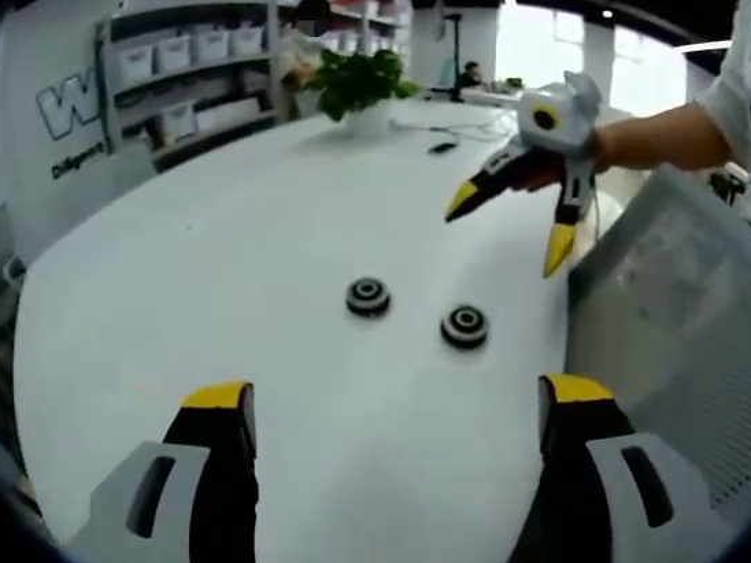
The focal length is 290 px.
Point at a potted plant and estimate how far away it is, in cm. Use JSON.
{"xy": [356, 84], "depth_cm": 75.6}
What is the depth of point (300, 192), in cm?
53.1
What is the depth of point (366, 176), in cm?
59.3
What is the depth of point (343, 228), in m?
0.416
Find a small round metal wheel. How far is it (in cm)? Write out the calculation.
Pixel: (366, 295)
Edges: (347, 297), (389, 297)
Size in pixels = 389 - 347 = 42 px
Real size ≈ 4.1 cm
Distance = focal length · real size / size in pixels = 290 · 4.1 / 42 = 28.3 cm
